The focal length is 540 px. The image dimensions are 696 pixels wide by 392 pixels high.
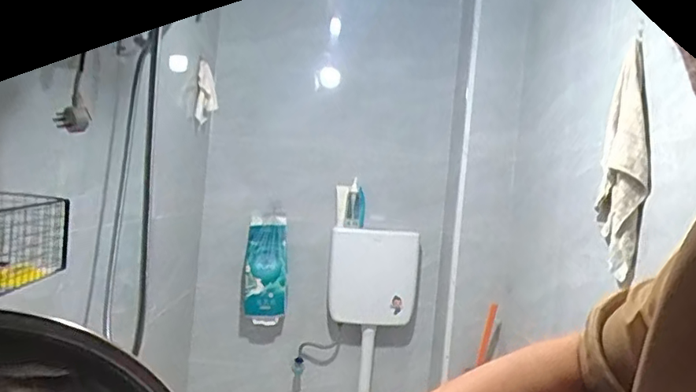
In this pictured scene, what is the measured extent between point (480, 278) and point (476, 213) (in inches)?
9.47

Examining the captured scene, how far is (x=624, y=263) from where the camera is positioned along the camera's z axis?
124.9 centimetres

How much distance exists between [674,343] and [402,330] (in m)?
2.06

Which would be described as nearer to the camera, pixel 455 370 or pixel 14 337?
pixel 14 337

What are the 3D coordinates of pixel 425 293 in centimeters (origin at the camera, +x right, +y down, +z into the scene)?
(32.6, 40.9, 228.8)

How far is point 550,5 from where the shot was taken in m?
1.88

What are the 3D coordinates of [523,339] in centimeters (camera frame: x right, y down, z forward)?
(60.1, 49.1, 185.8)

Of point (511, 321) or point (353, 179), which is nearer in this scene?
point (511, 321)

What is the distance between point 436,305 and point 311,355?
0.56 metres

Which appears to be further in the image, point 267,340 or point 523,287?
point 267,340

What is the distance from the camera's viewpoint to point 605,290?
1397mm

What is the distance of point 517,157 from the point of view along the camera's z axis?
6.682ft

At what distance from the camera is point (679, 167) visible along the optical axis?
1.13 metres

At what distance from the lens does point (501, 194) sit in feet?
6.74

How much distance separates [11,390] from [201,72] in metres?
1.84

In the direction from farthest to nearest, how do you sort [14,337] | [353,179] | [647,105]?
1. [353,179]
2. [647,105]
3. [14,337]

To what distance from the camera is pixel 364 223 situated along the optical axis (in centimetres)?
225.8

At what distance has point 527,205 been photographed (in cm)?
192.5

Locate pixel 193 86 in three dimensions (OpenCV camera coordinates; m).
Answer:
(-0.621, -0.441, 2.184)

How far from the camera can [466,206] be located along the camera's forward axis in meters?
2.04

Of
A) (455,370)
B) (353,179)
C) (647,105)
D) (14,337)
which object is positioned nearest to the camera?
(14,337)

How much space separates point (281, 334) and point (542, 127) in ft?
4.14

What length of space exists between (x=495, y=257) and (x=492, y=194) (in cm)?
24.0
